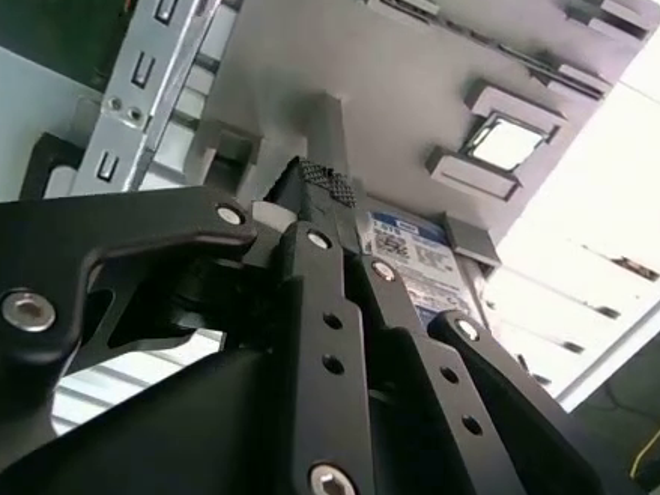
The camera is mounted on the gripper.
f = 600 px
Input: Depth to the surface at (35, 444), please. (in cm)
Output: 6.9cm.
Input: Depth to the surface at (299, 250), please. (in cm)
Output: 11.5cm.
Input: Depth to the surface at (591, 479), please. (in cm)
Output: 9.7cm.
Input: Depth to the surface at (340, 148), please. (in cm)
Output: 29.9cm.
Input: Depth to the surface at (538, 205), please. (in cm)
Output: 41.3cm.
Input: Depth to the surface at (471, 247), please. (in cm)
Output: 38.4cm.
